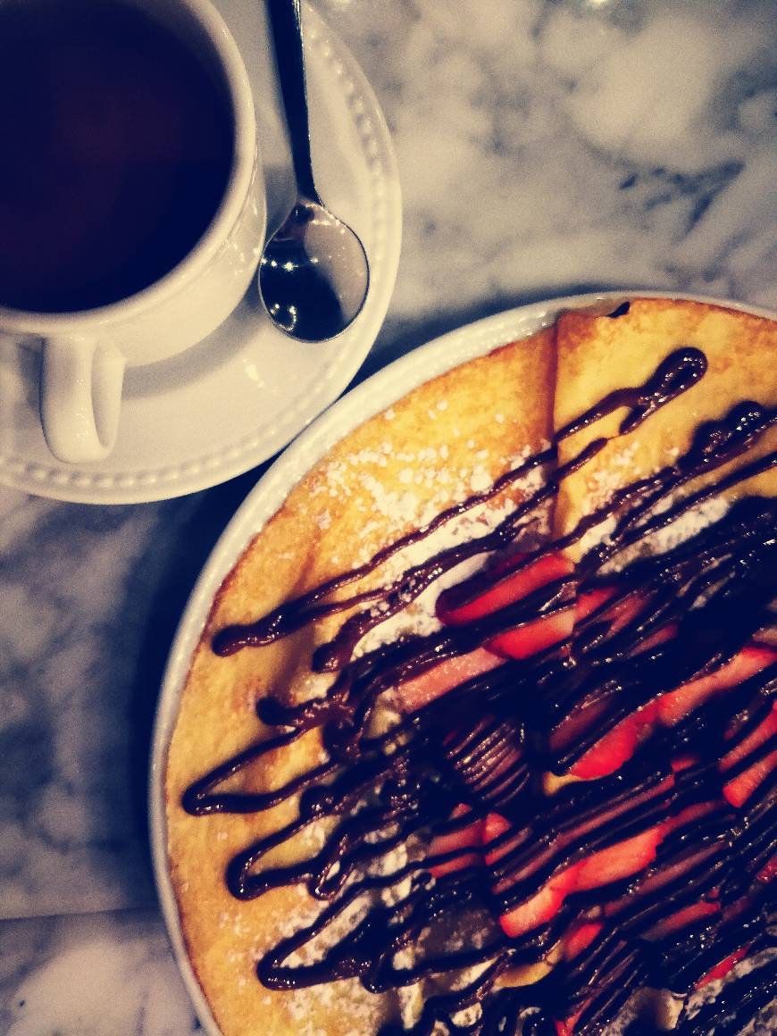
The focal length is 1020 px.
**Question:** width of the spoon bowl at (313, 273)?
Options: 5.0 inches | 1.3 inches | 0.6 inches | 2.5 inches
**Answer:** 1.3 inches

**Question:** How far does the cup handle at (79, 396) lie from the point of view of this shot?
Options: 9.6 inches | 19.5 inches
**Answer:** 9.6 inches

